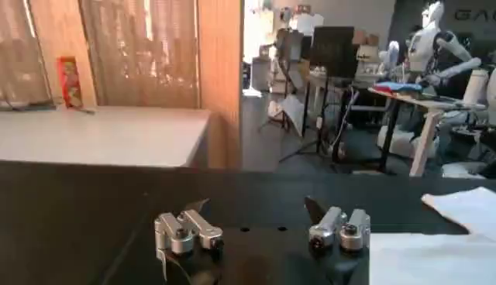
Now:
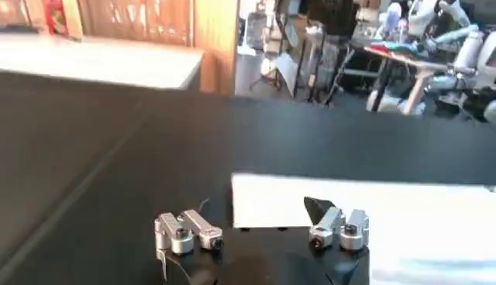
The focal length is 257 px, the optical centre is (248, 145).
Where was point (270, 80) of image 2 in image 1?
[277, 121]
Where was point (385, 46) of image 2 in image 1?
[389, 87]
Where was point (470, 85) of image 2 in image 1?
[483, 119]
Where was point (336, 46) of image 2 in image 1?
[340, 89]
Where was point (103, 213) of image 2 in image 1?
out of view
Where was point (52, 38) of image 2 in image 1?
[67, 114]
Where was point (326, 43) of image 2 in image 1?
[330, 87]
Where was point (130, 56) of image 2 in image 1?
[140, 128]
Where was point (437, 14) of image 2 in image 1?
[436, 50]
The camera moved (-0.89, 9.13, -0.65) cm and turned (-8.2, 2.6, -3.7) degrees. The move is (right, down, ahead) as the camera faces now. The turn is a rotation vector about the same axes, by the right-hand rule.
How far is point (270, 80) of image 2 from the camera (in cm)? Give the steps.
Match in image 1: (277, 121)
Lens distortion: small
Corrected for the turn = (277, 121) rotated by (8.2, -2.6, 3.7) degrees = (268, 85)
Disparity in y = 85 - 80 = 5 px, too small to triangulate
Depth by eye ≈ 379.6 cm
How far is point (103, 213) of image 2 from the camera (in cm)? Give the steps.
Match in image 1: out of view, so can't triangulate
Depth by eye ≈ 26.3 cm
